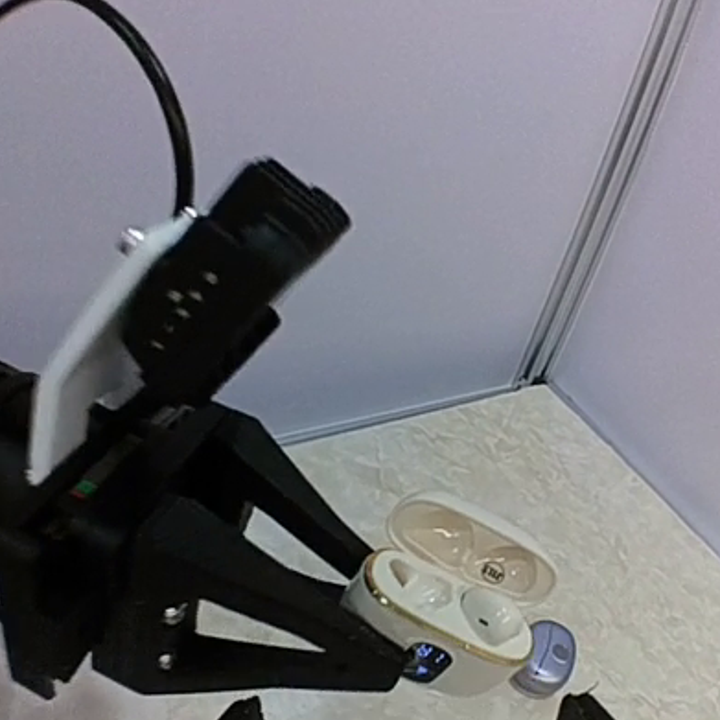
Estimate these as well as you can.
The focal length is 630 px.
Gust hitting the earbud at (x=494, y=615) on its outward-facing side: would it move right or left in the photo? left
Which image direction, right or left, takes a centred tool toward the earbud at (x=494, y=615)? right
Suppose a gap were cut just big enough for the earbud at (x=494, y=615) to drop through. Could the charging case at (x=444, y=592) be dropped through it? no
